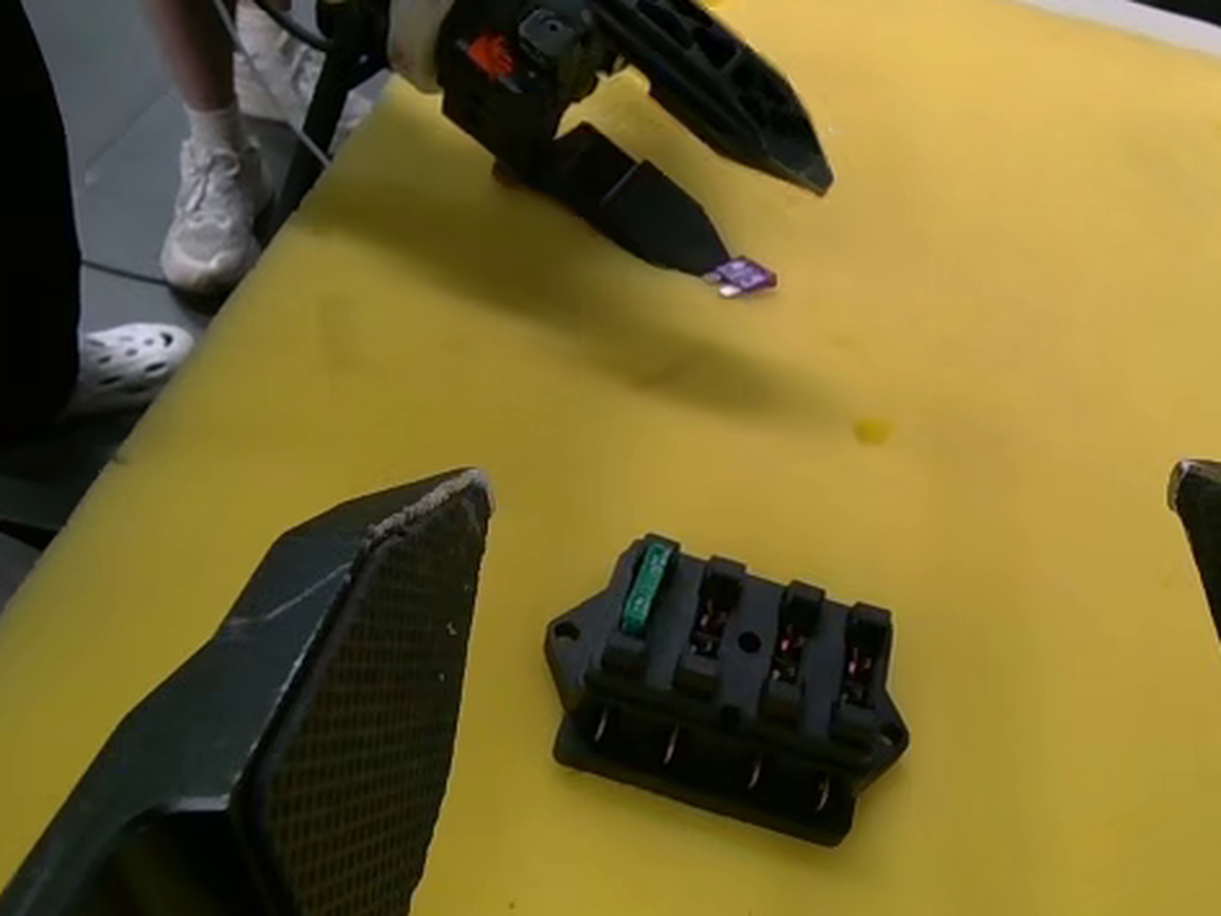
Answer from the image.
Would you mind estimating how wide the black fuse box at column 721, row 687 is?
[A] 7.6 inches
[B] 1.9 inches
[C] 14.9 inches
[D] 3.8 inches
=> B
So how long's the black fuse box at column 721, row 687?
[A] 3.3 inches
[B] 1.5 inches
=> A
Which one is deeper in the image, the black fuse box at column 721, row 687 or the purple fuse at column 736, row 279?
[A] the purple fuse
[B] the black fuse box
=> A
